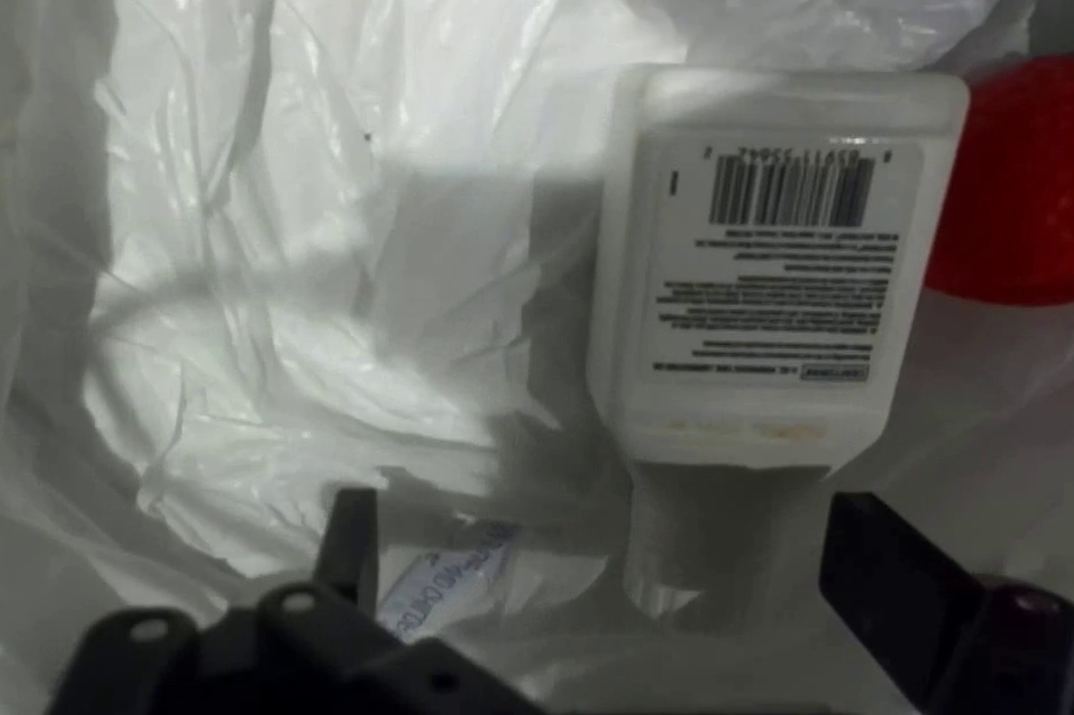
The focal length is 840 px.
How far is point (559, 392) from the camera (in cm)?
18.4
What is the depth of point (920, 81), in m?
0.138
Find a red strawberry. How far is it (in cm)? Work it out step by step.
Location: (1047, 195)
Endpoints: (1049, 56), (1049, 305)
Apparent size = 305 - 56 = 249 px
Actual size ≈ 4.3 cm
Distance from the camera = focal length * actual size / apparent size = 840 * 4.3 / 249 = 14.5 cm
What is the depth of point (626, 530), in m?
0.192
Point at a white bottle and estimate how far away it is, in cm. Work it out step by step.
Location: (761, 287)
Endpoints: (758, 467), (792, 74)
Apparent size = sqrt((792 - 758)^2 + (467 - 74)^2) = 394 px
Actual size ≈ 7.1 cm
Distance from the camera = focal length * actual size / apparent size = 840 * 7.1 / 394 = 15.1 cm
